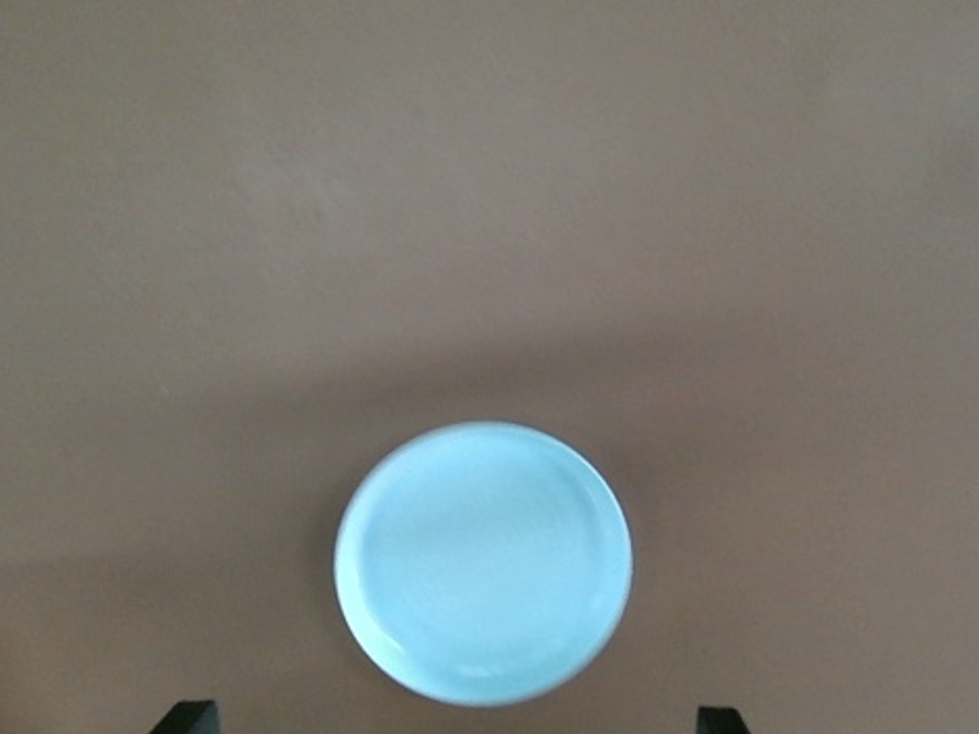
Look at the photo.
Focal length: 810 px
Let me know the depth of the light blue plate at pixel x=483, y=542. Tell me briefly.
52.1 cm, roughly.
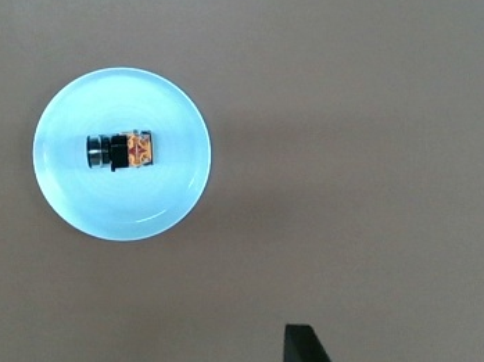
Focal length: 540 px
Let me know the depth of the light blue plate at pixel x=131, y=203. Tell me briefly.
58.5 cm, roughly.
